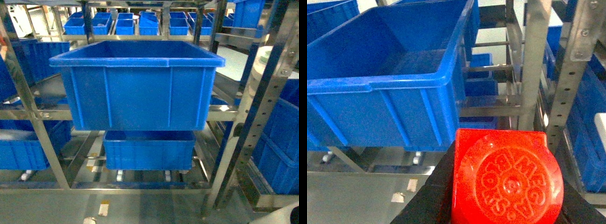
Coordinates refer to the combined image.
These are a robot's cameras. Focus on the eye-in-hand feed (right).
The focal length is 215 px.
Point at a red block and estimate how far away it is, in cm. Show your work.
Pixel: (507, 178)
Endpoints: (454, 176), (563, 179)
Size in pixels = √((563 - 454)² + (179 - 176)²) = 109 px
Actual size ≈ 3.4 cm
Distance = focal length · actual size / size in pixels = 215 · 3.4 / 109 = 6.7 cm
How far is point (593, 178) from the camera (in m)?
0.599
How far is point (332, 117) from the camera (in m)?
0.378
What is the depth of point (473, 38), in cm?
76.1
